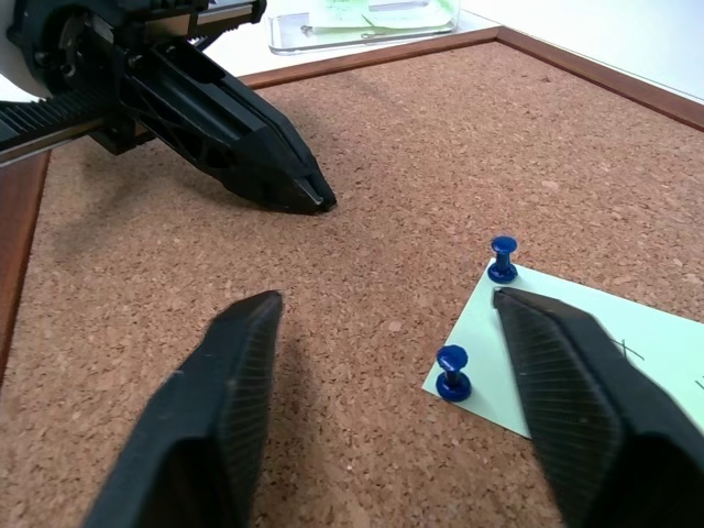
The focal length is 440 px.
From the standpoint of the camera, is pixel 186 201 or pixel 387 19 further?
pixel 387 19

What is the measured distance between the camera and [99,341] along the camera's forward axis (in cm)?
11.5

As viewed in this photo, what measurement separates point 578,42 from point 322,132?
0.213 meters

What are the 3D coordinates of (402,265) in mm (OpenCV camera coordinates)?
(17, 0, 129)

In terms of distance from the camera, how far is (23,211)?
0.163m

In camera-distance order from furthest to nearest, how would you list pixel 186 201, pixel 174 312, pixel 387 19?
pixel 387 19
pixel 186 201
pixel 174 312

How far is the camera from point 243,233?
0.473 feet

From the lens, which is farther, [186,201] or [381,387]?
[186,201]

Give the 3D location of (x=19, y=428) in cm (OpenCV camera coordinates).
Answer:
(-7.5, 3.7, 9.7)

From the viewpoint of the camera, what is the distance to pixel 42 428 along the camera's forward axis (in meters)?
0.097

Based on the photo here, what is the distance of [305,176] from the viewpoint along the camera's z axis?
0.145 meters

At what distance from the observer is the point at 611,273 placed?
0.122 metres

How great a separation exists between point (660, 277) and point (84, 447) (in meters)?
0.152

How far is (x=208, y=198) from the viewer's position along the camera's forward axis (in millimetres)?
161

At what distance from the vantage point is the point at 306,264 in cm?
13.2

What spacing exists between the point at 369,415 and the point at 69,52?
0.149 m

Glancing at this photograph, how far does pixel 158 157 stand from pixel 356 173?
0.088 m

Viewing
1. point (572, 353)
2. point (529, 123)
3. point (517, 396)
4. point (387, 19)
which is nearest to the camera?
point (572, 353)

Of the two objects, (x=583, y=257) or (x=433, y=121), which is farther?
(x=433, y=121)

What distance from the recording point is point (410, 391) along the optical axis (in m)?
0.099

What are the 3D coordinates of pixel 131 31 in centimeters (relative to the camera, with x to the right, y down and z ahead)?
(-6.5, -7.1, 12.9)

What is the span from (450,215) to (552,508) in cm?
9.1

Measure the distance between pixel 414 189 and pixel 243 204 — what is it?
62 millimetres
